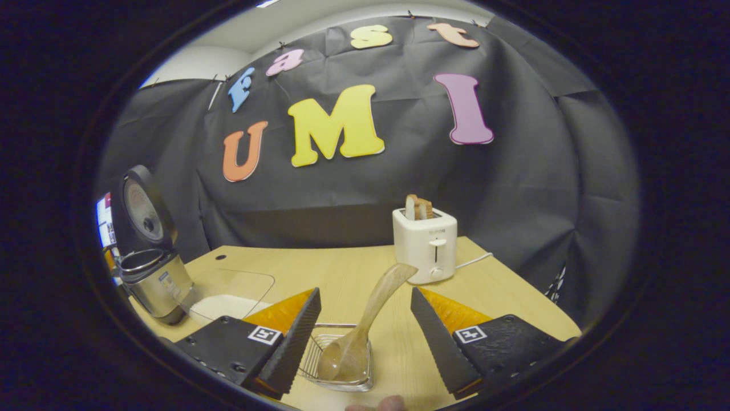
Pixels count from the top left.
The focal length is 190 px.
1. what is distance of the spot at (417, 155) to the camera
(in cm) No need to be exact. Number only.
52
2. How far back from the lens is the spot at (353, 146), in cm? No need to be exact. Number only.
57
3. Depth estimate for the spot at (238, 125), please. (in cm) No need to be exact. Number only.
71
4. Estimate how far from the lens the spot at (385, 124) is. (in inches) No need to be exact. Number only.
20
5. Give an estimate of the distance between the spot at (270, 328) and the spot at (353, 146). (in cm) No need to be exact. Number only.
60
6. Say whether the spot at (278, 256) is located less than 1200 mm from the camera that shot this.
yes
